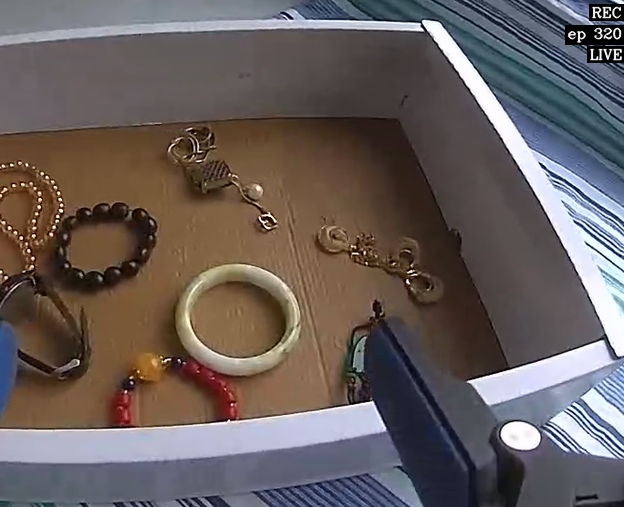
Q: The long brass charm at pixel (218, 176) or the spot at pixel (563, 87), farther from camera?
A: The spot at pixel (563, 87).
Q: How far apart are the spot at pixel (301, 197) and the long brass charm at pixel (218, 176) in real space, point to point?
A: 2.5 inches.
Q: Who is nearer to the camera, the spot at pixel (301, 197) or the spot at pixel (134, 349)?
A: The spot at pixel (134, 349).
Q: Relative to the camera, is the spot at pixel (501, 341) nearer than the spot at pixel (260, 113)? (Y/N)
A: Y.
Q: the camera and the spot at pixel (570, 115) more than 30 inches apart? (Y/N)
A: N.
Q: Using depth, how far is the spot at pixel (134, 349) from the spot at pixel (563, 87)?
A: 18.6 inches.
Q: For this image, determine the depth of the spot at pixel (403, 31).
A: 16.5 inches.
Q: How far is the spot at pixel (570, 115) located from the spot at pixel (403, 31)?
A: 9.1 inches.
